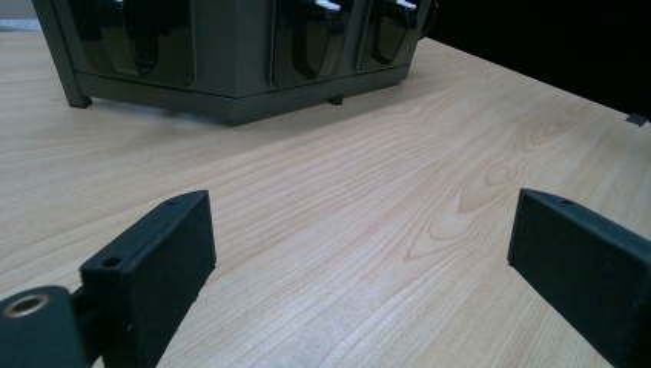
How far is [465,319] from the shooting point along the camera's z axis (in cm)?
18.9

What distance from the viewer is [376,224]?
24.0cm

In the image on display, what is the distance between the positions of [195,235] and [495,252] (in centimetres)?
21.8

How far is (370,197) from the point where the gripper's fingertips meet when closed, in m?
0.153

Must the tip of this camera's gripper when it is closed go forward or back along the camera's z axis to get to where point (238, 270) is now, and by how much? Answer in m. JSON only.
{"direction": "forward", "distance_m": 0.079}

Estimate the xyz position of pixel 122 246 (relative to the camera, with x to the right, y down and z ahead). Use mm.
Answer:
(-40, 12, 65)

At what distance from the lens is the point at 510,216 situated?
27.1cm

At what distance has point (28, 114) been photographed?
281mm

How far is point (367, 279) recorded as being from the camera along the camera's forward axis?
20.1 centimetres

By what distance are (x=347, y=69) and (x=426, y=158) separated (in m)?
0.134

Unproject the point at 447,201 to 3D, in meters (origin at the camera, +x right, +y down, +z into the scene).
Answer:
(0.100, 0.014, 0.275)

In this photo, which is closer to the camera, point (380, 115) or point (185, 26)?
point (185, 26)

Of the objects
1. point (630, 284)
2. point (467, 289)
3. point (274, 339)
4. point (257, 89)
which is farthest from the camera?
point (257, 89)

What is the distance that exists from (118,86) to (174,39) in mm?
76

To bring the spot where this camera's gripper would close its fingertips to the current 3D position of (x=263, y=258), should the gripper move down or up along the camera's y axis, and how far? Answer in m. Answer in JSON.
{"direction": "down", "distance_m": 0.037}

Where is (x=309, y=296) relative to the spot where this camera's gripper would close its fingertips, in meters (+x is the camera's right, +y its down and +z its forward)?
(-0.019, 0.055, 0.072)

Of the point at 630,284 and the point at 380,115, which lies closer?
the point at 630,284

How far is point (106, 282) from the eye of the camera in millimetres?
58

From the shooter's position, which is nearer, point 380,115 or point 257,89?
point 257,89

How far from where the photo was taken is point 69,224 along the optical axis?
0.654 ft

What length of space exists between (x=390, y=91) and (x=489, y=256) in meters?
0.281

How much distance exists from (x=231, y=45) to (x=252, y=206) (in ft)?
0.424

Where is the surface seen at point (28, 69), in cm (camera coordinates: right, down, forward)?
(-30.9, -11.9, 34.4)

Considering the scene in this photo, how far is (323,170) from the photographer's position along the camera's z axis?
28.2cm

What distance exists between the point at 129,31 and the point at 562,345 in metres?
0.340

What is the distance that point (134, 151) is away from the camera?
26.4 cm

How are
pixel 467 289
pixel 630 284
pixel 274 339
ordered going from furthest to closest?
1. pixel 467 289
2. pixel 274 339
3. pixel 630 284
